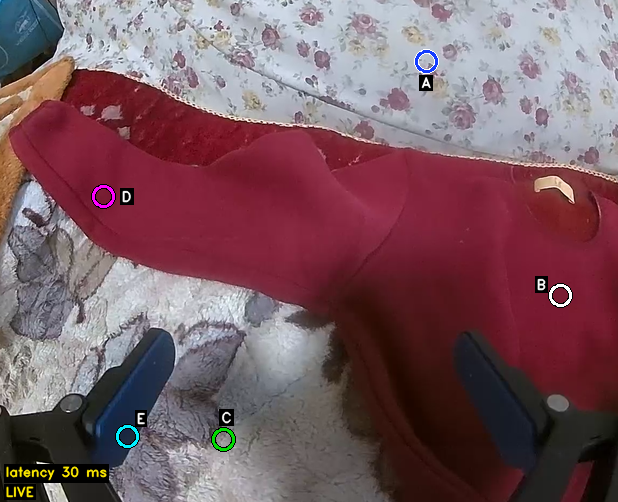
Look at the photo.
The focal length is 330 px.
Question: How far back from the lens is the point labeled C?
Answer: About 148 mm.

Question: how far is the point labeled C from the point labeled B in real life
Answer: roughly 229 mm

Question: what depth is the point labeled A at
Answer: 301 mm or so.

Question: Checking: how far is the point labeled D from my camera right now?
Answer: Somewhere near 277 mm.

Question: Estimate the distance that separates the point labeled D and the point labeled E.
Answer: ~277 mm

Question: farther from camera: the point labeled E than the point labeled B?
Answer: no

